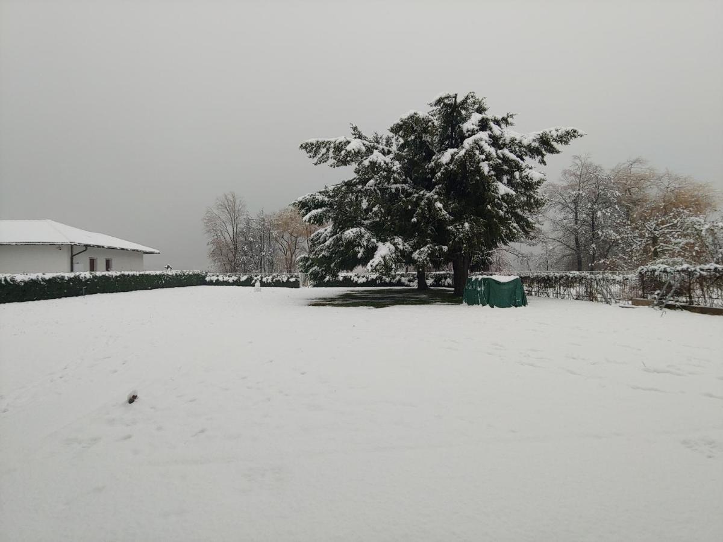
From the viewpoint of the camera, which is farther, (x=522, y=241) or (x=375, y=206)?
(x=522, y=241)

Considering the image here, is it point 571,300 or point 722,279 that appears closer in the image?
point 722,279

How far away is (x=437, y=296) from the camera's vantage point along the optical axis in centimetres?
1862

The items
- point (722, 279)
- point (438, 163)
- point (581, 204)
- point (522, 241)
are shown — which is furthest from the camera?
point (581, 204)

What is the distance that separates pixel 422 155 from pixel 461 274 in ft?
20.2

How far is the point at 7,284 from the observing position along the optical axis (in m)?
14.1

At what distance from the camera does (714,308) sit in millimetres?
10312

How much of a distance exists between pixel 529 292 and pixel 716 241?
799cm

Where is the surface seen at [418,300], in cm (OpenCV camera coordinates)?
(270, 141, 1611)

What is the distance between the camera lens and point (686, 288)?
11.3 metres

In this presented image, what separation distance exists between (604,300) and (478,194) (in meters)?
6.76

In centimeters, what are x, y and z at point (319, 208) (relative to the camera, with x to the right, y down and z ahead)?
(-191, -285, 1553)

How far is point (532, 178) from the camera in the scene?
550 inches

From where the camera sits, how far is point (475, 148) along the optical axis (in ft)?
43.4

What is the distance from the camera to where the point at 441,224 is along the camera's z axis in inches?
576

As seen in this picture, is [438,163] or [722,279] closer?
[722,279]

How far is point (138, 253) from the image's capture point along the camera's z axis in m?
31.5

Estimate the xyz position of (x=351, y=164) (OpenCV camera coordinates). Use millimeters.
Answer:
(-431, -4635, 14734)

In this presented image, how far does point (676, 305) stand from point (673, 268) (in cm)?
123

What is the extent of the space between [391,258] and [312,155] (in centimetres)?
598

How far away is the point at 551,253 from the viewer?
3794 centimetres

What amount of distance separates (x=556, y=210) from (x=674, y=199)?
7583mm

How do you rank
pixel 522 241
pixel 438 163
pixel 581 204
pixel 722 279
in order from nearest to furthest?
pixel 722 279
pixel 438 163
pixel 522 241
pixel 581 204
